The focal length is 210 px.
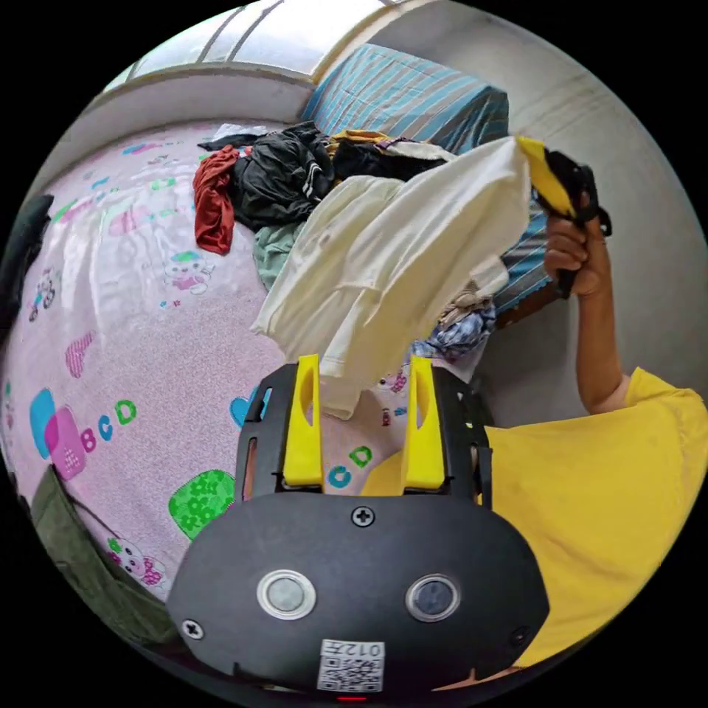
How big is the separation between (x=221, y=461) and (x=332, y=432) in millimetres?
264

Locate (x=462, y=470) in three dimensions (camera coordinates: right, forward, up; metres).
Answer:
(0.038, 0.063, -0.040)

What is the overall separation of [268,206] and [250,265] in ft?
0.776

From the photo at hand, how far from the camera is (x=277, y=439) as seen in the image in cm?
7.4

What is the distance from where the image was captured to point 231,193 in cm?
52.4

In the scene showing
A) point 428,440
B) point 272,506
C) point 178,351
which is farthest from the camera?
point 178,351

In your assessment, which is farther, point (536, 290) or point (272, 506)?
point (536, 290)

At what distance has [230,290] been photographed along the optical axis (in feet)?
1.565

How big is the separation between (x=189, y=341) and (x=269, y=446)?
482 mm

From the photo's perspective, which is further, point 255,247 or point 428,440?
point 255,247

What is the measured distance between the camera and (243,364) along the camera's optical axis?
0.441 meters

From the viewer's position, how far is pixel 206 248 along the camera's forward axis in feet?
1.535

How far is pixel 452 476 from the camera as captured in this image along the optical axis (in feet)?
0.205

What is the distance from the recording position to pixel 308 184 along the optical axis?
0.606m

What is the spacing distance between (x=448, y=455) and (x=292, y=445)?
5.9cm

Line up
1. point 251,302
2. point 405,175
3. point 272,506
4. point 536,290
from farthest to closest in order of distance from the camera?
point 536,290, point 405,175, point 251,302, point 272,506

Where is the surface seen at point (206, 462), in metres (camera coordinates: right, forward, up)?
(-0.307, 0.327, -0.207)

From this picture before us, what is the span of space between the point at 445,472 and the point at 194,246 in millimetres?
751

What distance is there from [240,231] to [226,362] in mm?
458

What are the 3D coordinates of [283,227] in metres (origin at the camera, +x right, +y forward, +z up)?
(-0.246, 0.583, 0.444)

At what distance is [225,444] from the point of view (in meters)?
0.361

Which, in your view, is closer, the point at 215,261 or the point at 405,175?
the point at 215,261

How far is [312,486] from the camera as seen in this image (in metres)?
0.063
